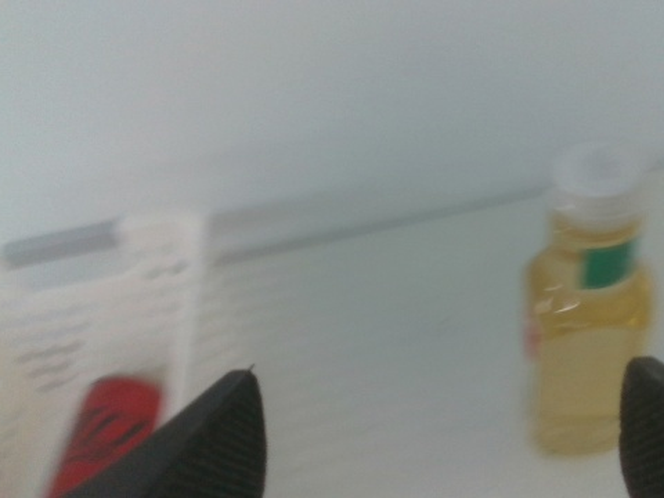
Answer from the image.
Please tell me how far I should go up or down in the tool frame to center on the red can located at (109, 432). I need it in millimetres. -> 174 millimetres down.
Check whether the end effector's approach axis comes within 40 millimetres of the yellow bottle located at (585, 311). (yes/no) -> No.
How far ahead of your fingertips is the red can located at (109, 432), counting only the way the gripper faces (millimetres)? -> ~225 millimetres.
Would the gripper have to move left or right to meet the red can located at (109, 432)? -> Left.
